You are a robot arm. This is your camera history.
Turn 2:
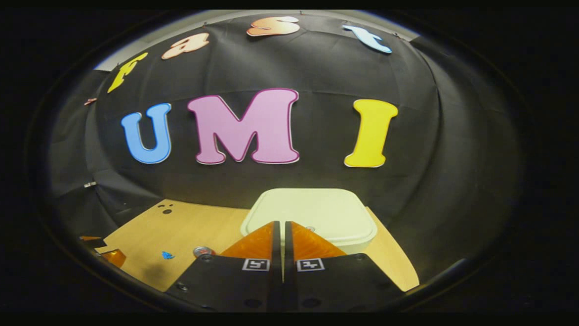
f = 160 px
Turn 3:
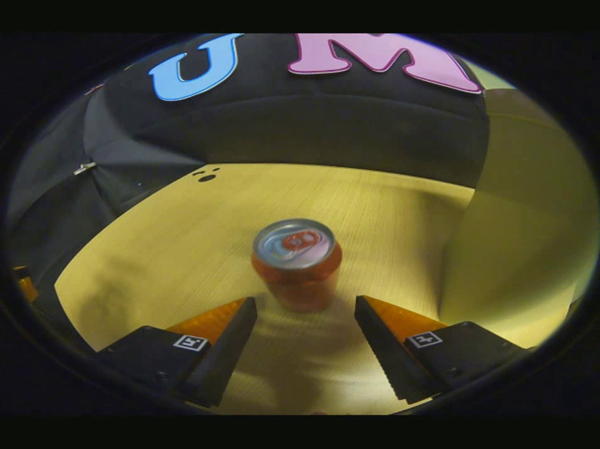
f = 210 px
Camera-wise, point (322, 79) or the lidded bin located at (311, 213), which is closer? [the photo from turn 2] the lidded bin located at (311, 213)
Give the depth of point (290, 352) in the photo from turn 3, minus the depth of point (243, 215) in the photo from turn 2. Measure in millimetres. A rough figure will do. -533 millimeters
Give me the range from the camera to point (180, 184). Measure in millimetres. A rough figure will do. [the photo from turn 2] 603 millimeters
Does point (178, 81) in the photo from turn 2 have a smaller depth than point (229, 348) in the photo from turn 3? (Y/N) N
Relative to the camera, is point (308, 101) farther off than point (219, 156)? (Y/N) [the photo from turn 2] N
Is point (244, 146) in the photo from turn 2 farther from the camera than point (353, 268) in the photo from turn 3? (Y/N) Y
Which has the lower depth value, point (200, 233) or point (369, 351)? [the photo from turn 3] point (369, 351)
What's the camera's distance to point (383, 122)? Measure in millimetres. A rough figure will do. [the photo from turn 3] 358 millimeters
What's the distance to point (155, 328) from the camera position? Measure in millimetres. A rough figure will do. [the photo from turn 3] 71 millimeters
